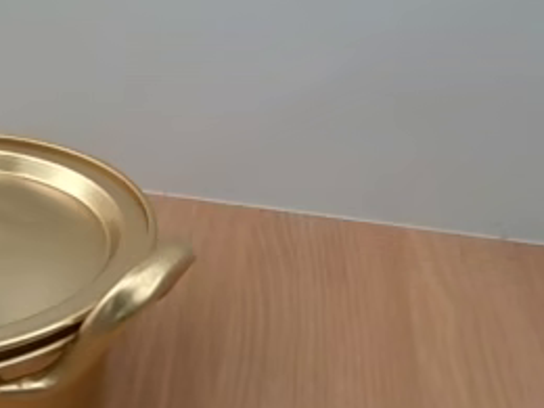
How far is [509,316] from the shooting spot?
16.86 inches

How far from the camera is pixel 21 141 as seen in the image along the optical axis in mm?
366

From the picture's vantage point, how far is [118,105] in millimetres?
495

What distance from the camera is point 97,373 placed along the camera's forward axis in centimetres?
32.4

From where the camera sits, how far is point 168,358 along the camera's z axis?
37.6 centimetres

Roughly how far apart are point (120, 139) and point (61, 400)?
23.5cm

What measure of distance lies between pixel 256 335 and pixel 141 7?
0.200 metres

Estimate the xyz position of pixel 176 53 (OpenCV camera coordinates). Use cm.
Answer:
(-5.5, -8.7, 47.6)

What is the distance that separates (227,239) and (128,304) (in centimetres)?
22.1

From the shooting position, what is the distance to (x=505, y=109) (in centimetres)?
46.9

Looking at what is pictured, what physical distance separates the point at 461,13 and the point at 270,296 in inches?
7.24

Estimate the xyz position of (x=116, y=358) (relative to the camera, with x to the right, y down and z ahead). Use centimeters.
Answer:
(-7.2, 7.1, 37.3)

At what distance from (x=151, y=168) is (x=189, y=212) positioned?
37mm

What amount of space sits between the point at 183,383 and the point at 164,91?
19.5 cm

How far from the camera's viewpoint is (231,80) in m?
0.479

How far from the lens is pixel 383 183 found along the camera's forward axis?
498 mm

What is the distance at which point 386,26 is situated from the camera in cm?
45.5

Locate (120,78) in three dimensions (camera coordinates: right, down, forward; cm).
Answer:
(-9.0, -7.4, 48.7)
